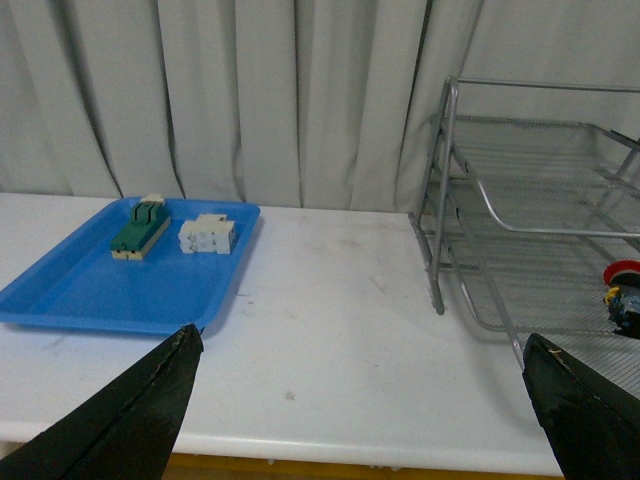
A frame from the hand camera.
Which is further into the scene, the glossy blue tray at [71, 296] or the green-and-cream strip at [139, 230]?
the green-and-cream strip

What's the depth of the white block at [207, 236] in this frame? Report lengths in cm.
59.2 centimetres

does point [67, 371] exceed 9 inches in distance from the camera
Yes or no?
yes

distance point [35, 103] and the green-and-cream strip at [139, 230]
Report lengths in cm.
30.9 centimetres

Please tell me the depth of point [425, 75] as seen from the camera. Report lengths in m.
0.604 metres

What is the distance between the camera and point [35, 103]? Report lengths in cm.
67.2 centimetres

